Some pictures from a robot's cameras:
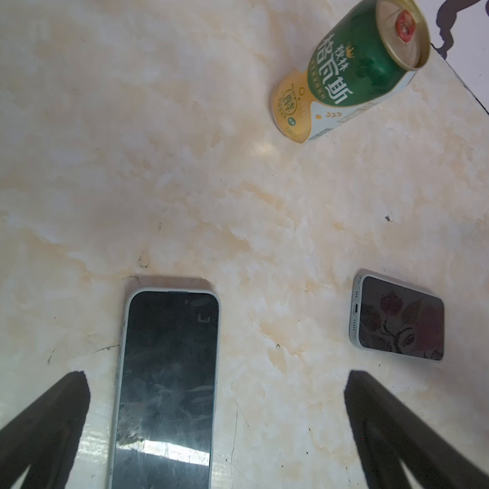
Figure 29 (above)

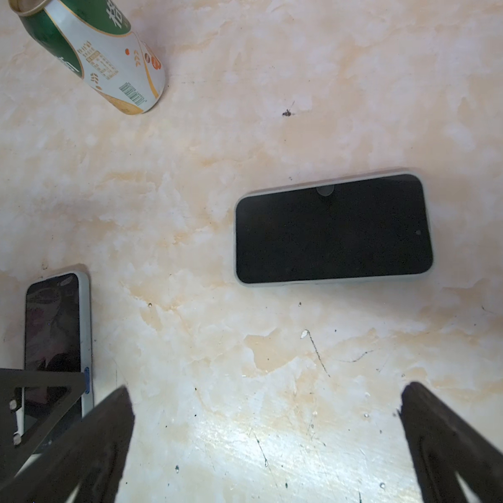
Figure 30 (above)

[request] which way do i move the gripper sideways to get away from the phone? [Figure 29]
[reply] Right
